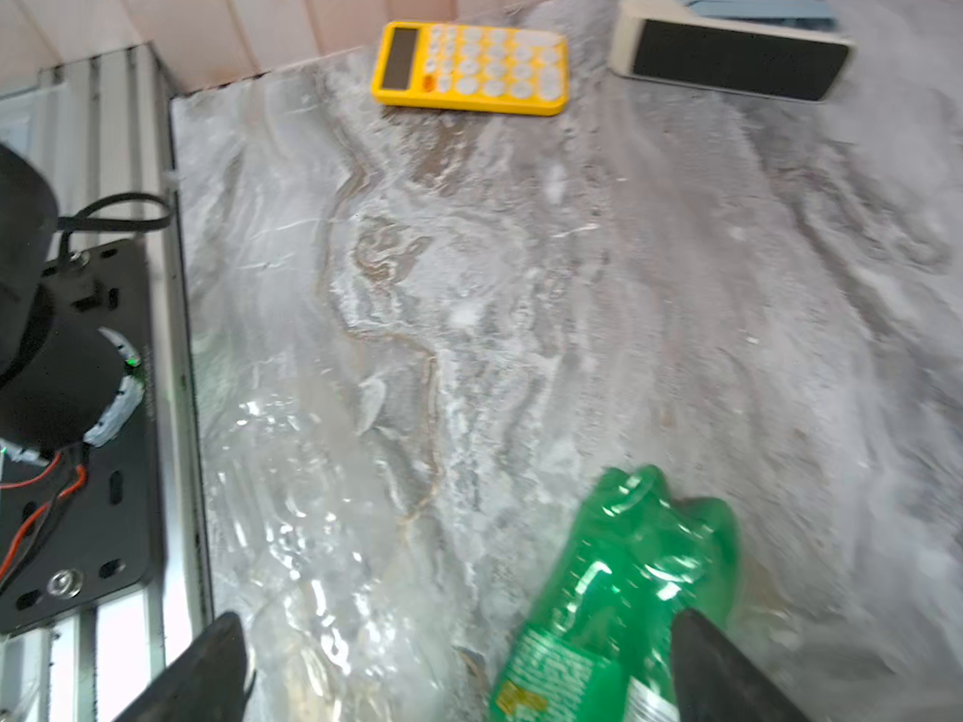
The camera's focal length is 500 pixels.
1. How far is the yellow calculator laterally from where the fingertips are, in cm?
Left: 0.4 centimetres
2. Tell me how much farther the gripper must advance to line up with the yellow calculator. [cm]
35.6 centimetres
3. To aim the TCP right at the yellow calculator, is that up or down in the image?
Up
